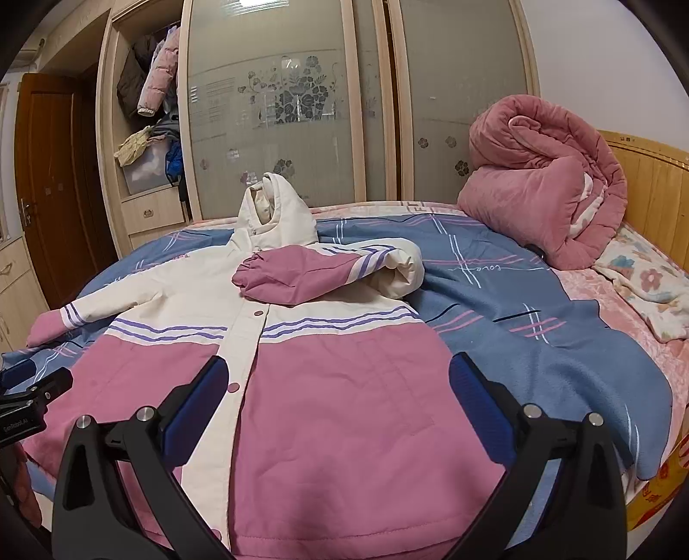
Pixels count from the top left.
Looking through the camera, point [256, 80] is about 86.8 cm away.
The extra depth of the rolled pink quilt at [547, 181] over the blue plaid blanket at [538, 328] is 23.0 cm.
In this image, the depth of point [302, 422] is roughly 21.6 cm.
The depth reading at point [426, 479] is 15.8 cm.
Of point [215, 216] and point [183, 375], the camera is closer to point [183, 375].
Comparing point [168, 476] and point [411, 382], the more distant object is point [411, 382].
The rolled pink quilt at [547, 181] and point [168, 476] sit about 86.4 cm from each other.
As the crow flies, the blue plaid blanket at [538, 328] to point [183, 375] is 49.1 cm.
